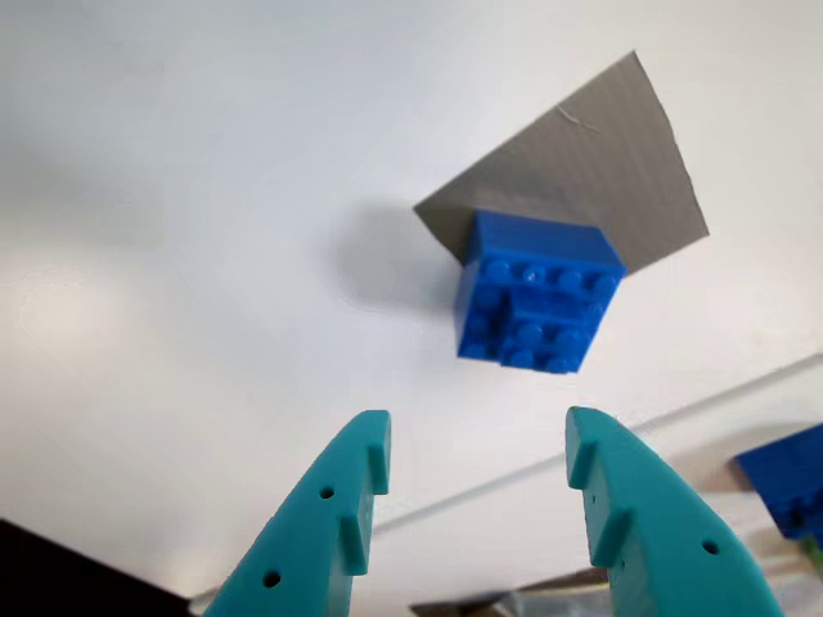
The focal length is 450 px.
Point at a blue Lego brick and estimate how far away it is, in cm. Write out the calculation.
Pixel: (534, 302)
Edge pixels: (527, 368), (551, 222)
Size in pixels = sqrt((551 - 527)**2 + (368 - 222)**2) = 148 px
Real size ~ 3.2 cm
Distance = focal length * real size / size in pixels = 450 * 3.2 / 148 = 9.7 cm
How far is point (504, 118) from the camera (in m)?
0.088
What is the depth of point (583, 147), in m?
0.092
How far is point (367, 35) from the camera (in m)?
0.080
